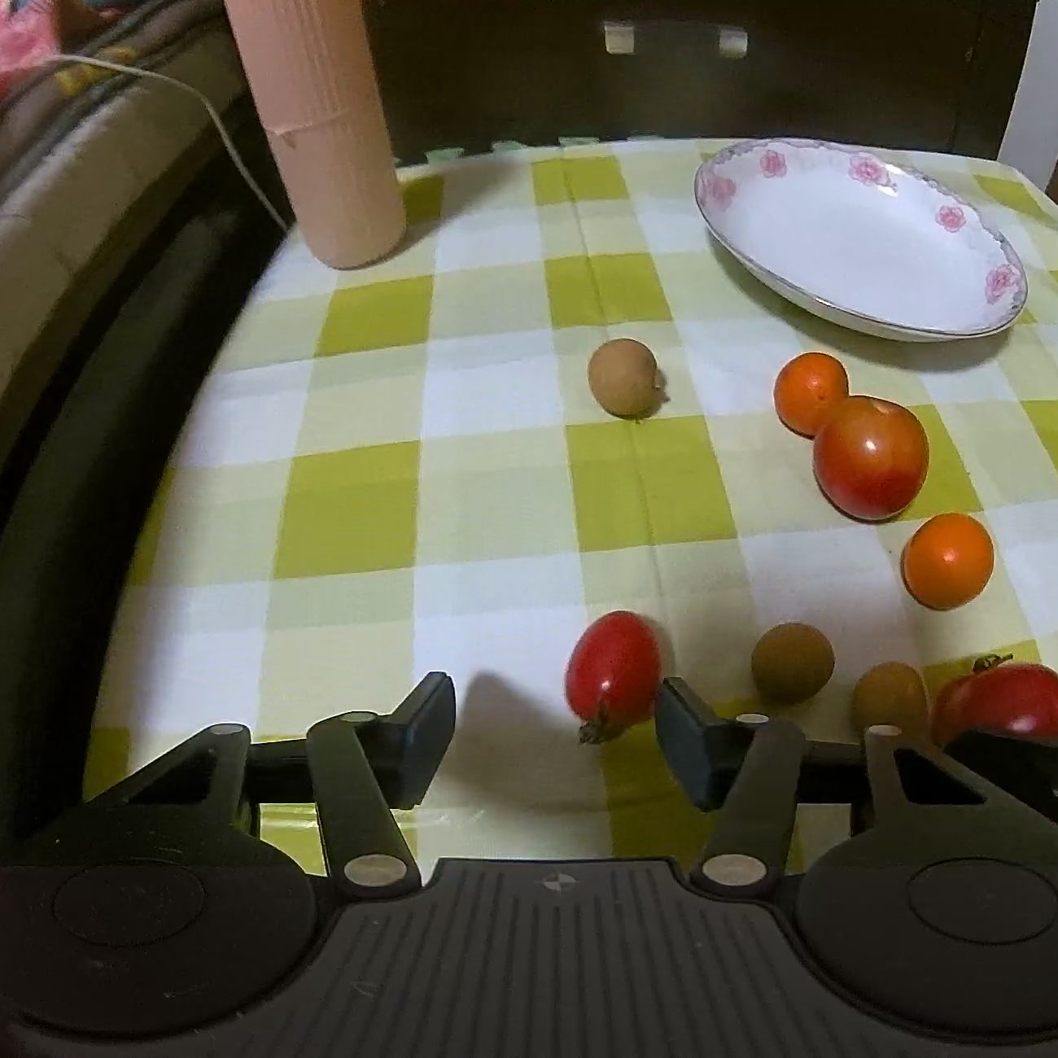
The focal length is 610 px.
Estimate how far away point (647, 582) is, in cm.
19.8
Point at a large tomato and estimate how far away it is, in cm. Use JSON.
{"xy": [869, 449], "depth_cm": 18.1}
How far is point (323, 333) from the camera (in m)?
0.267
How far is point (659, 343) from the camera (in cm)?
25.2
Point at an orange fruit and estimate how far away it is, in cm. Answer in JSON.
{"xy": [950, 553], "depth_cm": 17.0}
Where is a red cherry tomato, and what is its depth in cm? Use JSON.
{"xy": [611, 681], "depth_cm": 16.1}
